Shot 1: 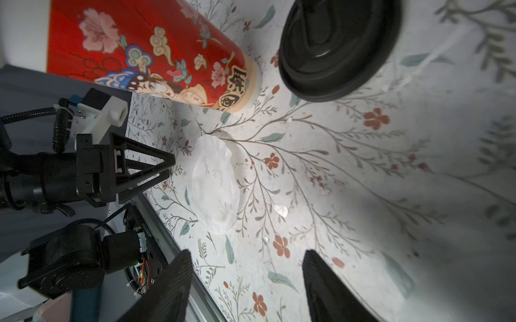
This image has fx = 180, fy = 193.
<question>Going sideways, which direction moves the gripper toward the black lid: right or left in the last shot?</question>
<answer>Right.</answer>
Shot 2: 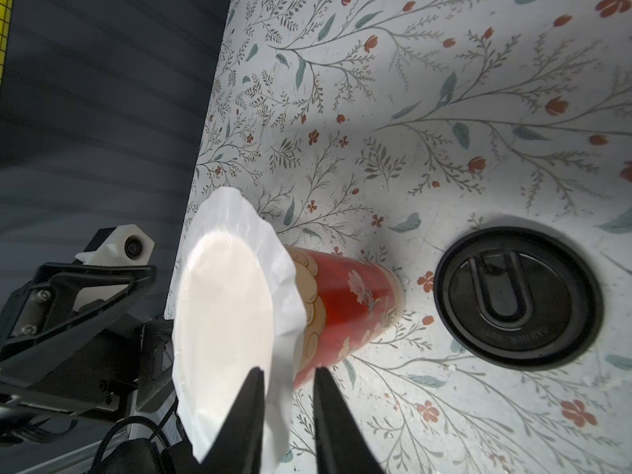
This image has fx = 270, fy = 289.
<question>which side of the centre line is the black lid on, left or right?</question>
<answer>Right.</answer>
